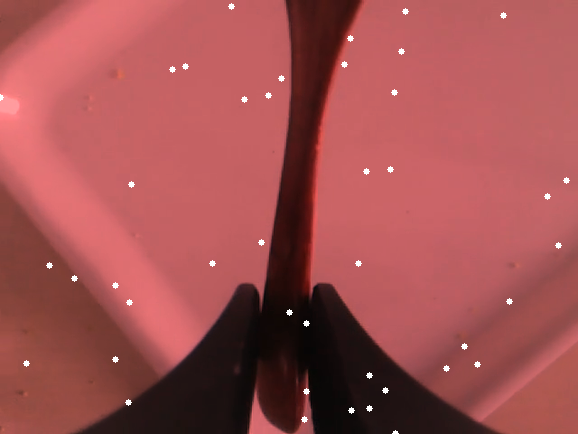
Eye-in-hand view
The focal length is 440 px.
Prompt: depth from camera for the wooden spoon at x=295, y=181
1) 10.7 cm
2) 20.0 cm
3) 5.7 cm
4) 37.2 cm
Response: 1

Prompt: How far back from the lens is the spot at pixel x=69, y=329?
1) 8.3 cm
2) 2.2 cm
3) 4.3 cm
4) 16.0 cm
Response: 4

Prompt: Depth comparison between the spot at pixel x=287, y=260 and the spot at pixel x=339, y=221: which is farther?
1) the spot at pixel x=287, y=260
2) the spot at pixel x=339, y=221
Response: 2

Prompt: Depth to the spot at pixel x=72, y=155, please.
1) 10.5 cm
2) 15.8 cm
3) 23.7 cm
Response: 2

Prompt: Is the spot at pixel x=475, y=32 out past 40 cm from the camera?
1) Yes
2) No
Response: 2

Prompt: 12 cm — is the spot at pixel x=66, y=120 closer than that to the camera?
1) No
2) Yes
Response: 1

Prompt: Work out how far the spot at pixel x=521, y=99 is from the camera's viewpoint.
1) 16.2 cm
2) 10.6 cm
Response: 1

